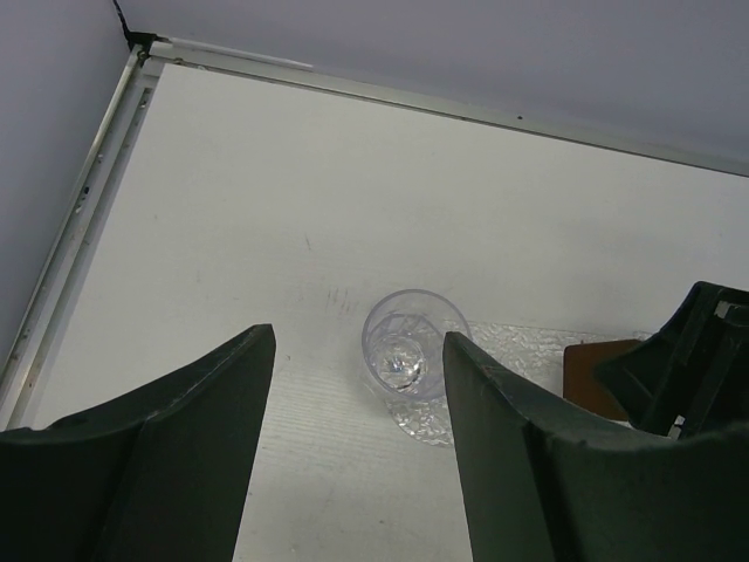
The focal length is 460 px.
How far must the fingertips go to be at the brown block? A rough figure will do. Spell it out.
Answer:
three hundred one millimetres
